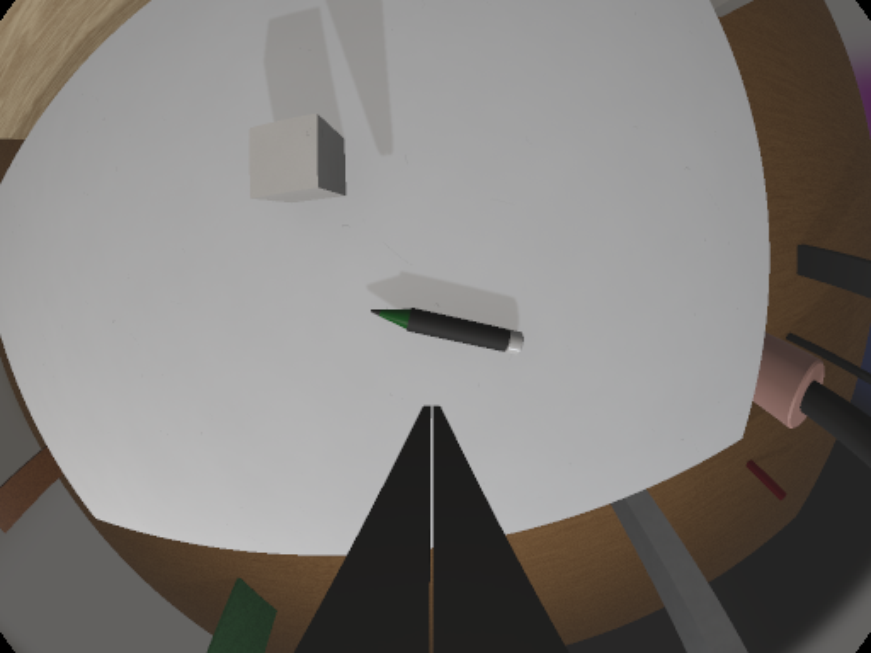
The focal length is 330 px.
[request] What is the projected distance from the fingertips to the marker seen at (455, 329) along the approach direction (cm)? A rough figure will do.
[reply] approximately 5 centimetres
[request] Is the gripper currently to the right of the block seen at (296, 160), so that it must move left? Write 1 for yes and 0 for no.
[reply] 1
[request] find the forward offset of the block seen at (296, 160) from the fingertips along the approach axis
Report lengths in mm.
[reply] approximately 12 millimetres
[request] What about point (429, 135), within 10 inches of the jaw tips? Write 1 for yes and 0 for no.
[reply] 1
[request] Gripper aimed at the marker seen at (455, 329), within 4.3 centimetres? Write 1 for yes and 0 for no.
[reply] 1
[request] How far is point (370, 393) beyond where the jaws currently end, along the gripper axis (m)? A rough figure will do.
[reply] approximately 0.06 metres
